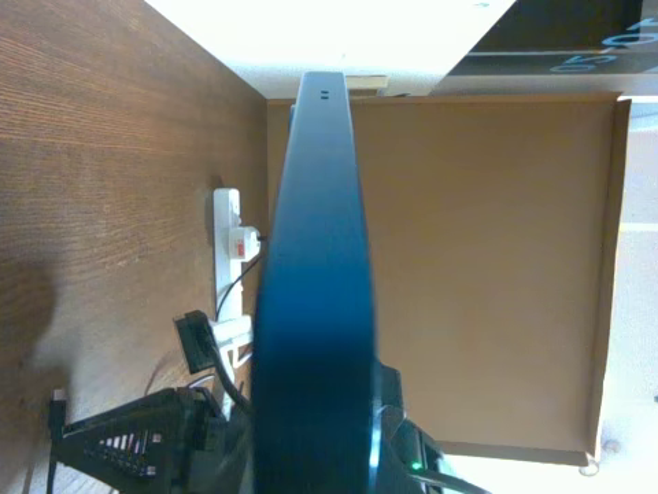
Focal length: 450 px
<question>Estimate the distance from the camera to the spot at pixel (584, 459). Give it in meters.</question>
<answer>1.07</answer>
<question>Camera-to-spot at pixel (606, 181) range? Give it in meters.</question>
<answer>0.99</answer>
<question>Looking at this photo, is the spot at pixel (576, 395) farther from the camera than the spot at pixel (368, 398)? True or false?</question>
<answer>true</answer>
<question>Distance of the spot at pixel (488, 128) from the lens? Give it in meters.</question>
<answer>0.99</answer>
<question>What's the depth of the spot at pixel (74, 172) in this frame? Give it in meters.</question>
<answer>0.33</answer>
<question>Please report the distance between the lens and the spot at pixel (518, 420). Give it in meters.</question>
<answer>1.07</answer>
